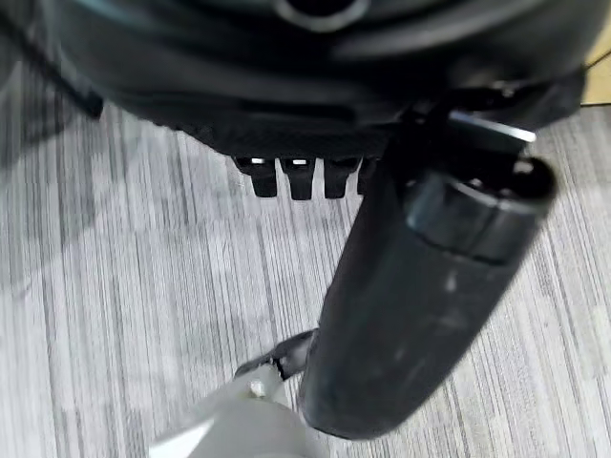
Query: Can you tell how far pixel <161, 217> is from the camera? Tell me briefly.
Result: 59.0 cm, roughly.
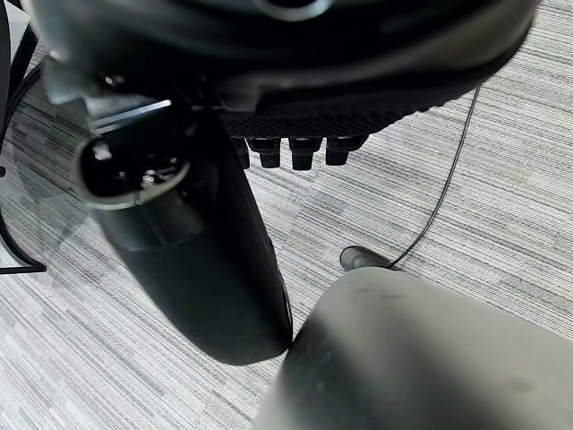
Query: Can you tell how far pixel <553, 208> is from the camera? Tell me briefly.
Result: 50.5 cm, roughly.
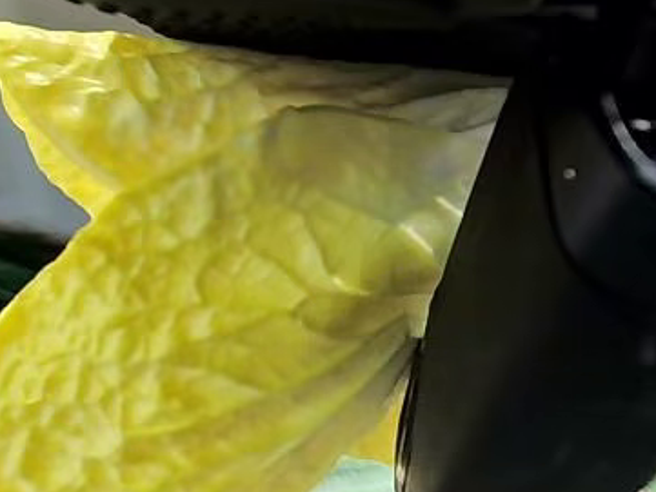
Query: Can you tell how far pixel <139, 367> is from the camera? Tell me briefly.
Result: 9.5 cm, roughly.
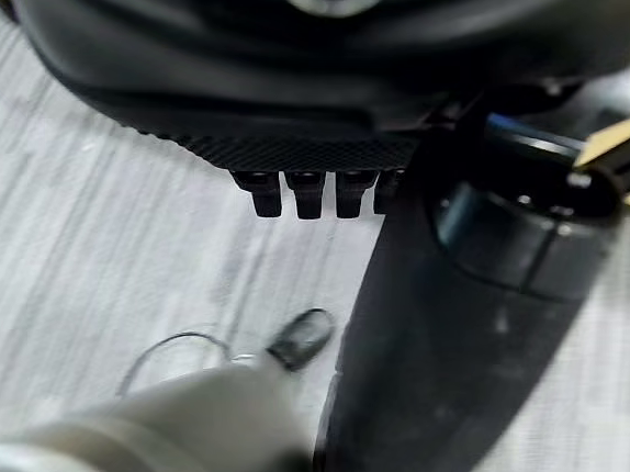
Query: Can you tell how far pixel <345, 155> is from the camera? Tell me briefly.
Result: 7.2 cm, roughly.
